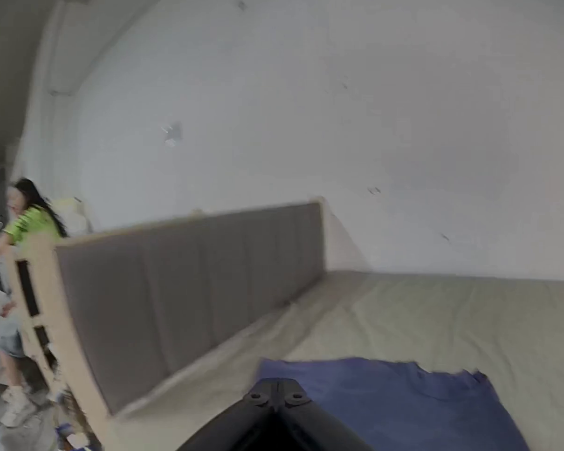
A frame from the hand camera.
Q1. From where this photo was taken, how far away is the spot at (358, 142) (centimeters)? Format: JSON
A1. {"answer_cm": 119.6}

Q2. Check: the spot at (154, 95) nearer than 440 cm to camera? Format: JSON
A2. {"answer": true}

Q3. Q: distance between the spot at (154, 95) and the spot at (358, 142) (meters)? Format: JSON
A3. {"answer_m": 1.687}

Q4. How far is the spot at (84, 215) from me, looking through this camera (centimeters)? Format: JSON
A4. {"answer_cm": 278.0}

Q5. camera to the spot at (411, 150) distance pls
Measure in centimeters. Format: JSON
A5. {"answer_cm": 107.9}

